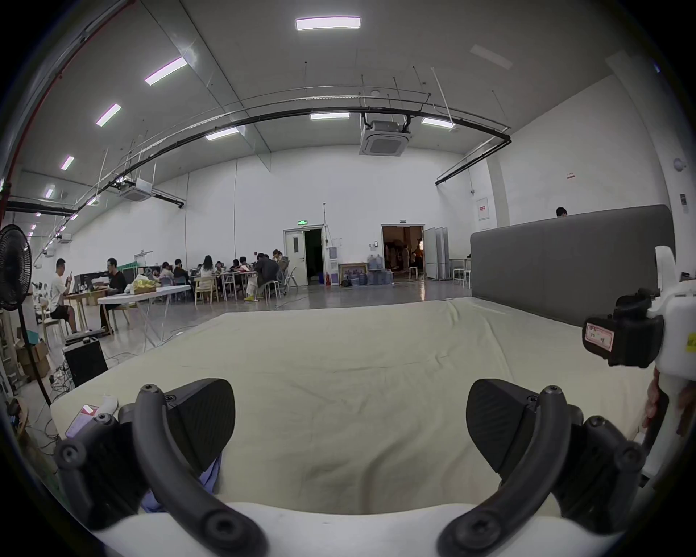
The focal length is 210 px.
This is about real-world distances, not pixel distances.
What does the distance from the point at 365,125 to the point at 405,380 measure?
4.461 metres

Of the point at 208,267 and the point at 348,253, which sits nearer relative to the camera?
the point at 208,267

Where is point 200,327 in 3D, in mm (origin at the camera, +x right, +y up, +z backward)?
(-910, -300, -1041)

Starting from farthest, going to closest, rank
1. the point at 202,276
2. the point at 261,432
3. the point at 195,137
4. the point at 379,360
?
the point at 202,276
the point at 195,137
the point at 379,360
the point at 261,432

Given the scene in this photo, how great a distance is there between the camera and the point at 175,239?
6683 mm

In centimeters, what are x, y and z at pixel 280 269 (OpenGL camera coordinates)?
(-180.1, 24.8, -524.7)

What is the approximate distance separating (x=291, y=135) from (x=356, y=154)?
2583mm

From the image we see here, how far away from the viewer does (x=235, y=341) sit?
2.826 feet

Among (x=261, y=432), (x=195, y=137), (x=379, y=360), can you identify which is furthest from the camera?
(x=195, y=137)

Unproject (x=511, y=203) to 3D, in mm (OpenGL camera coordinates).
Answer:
(6205, 2890, -5930)

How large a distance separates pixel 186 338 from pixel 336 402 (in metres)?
0.919

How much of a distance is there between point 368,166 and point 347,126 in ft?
5.952

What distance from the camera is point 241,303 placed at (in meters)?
4.487

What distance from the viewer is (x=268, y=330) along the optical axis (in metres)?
1.015

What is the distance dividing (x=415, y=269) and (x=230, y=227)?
754.1cm

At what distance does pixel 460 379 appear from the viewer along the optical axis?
1.547 feet

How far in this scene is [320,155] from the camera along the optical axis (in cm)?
692.1

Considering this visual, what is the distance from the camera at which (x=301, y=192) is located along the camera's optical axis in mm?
7013

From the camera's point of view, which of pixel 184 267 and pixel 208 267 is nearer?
pixel 208 267

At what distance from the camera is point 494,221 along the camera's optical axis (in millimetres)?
6348

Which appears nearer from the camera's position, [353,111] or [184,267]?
[353,111]

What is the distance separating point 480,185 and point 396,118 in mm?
4381

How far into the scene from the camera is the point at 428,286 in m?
5.786
